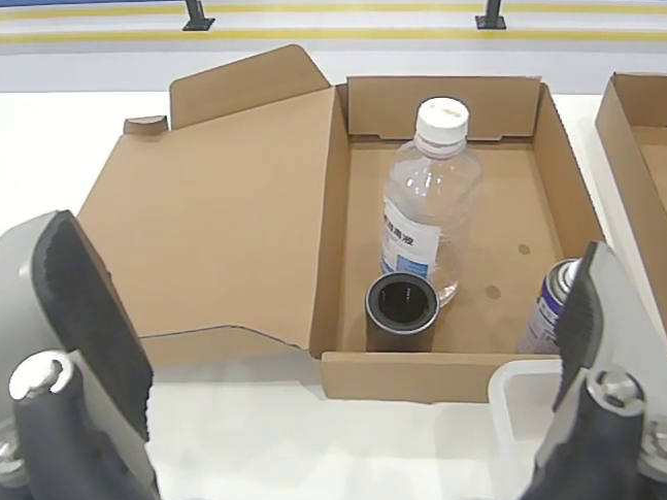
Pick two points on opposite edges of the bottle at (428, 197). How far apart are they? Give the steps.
Physical size: about 5.8 cm
Opposite edges: (386, 188), (473, 208)
Size in the image = sqrt((473 - 386)^2 + (208 - 188)^2) = 89 px
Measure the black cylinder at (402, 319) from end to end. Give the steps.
Physical size: about 5.3 cm
Opposite edges: (402, 273), (402, 351)
Size in the image = 351 - 273 = 78 px
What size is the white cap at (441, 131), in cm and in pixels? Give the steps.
Physical size: about 3.5 cm
Opposite edges: (441, 98), (441, 157)
Size in the image = 157 - 98 = 59 px
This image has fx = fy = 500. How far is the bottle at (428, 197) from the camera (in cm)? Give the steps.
Depth = focal length * physical size / size in the image = 500 * 5.8 / 89 = 32.6 cm
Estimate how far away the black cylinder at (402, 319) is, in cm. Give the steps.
Depth = focal length * physical size / size in the image = 500 * 5.3 / 78 = 34.0 cm
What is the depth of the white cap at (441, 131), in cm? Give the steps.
Depth = focal length * physical size / size in the image = 500 * 3.5 / 59 = 29.7 cm
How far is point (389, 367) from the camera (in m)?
0.32
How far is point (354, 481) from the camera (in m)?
0.33
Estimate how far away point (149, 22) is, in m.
2.54
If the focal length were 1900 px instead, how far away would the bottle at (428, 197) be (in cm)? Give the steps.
Depth = focal length * physical size / size in the image = 1900 * 5.8 / 89 = 123.8 cm
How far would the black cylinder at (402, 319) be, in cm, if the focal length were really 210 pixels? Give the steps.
Depth = focal length * physical size / size in the image = 210 * 5.3 / 78 = 14.3 cm
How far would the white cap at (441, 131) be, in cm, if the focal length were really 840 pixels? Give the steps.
Depth = focal length * physical size / size in the image = 840 * 3.5 / 59 = 49.8 cm
